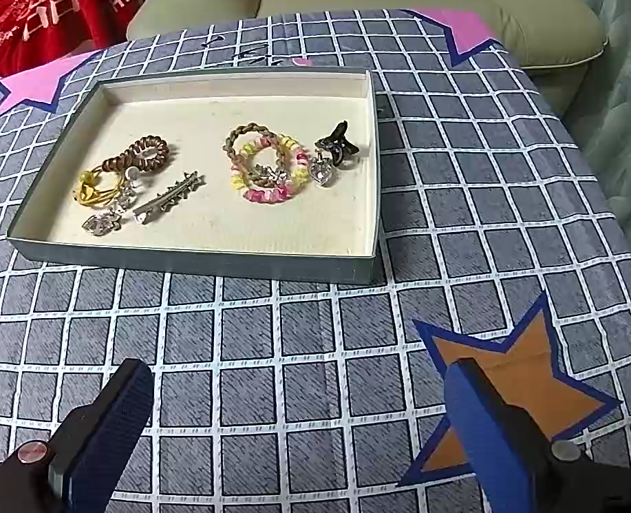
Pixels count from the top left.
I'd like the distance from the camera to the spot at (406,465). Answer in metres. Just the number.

0.221

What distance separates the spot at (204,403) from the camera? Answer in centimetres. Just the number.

24.4

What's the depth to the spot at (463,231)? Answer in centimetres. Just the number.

30.7

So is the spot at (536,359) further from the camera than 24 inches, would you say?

No

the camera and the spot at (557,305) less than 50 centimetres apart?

Yes

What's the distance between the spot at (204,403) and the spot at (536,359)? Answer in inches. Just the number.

8.6

